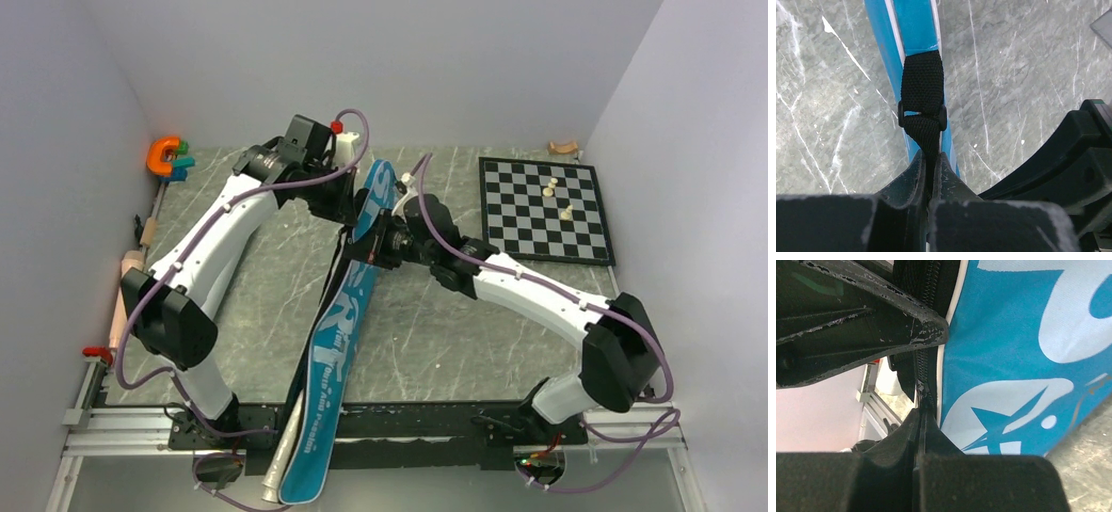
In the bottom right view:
The zipper @ 921,389 is how far from the camera? Use centimeters. Return JSON.
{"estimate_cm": 12.7}

depth from camera for pixel 912,311
Use centimeters. Return JSON.
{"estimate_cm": 9.3}

Could you check if pixel 967,429 is closer to the camera than 40 centimetres? Return JSON.
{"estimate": true}

Which object lies further away from the lens, pixel 782,307 or pixel 977,493? Return JSON.
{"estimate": "pixel 782,307"}

I'd like the distance from the camera to pixel 907,429. Use centimeters. Return JSON.
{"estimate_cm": 10.3}

How far from the camera would you say pixel 933,342 is? Use centimeters. Return JSON.
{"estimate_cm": 10.8}

Say the depth of pixel 792,333. Use centimeters. Return JSON.
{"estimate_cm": 8.4}

